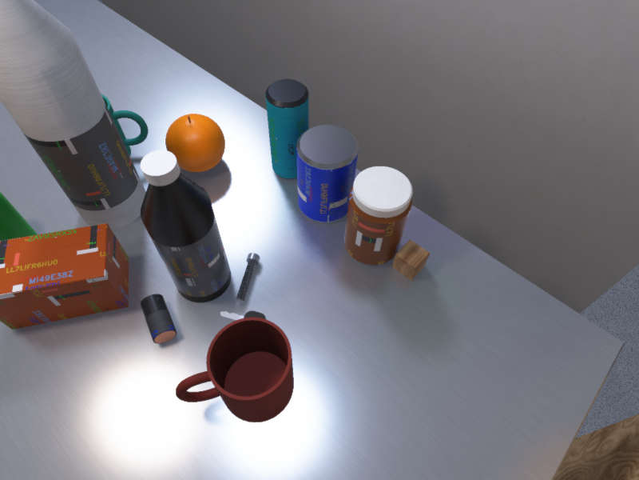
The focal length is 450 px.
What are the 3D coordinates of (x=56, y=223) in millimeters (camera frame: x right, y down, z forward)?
(-347, -22, 587)

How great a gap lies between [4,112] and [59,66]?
1.308 ft

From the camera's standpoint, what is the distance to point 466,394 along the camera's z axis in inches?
18.69

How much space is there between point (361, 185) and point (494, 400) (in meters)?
0.269

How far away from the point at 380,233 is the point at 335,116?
2.060 ft

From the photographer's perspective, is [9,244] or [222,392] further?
[9,244]

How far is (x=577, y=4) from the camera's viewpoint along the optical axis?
57.9 centimetres

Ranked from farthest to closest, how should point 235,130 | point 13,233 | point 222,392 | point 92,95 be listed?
1. point 235,130
2. point 13,233
3. point 92,95
4. point 222,392

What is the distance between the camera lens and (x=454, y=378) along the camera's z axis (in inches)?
19.05

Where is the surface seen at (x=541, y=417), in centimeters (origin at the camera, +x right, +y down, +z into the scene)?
(23.2, 18.4, 46.3)

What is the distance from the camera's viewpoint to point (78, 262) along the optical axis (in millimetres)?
470

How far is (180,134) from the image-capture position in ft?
1.924

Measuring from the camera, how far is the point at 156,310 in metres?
0.493

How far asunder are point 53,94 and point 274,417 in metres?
0.379

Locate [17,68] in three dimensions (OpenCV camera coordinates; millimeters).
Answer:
(-264, -150, 390)

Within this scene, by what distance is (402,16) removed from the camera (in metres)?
0.766

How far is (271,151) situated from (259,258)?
15.5 centimetres

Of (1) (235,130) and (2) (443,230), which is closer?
(2) (443,230)

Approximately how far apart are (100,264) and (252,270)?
166mm

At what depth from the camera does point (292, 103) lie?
1.741ft

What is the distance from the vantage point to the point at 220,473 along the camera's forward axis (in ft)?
1.404

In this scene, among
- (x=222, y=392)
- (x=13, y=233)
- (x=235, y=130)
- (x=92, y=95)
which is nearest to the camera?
(x=222, y=392)
